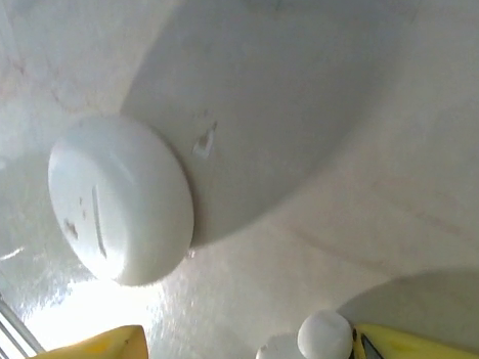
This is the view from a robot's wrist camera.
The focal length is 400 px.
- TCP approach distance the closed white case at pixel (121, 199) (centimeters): 2
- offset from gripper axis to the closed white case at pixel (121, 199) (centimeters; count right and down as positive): (-3, -3)
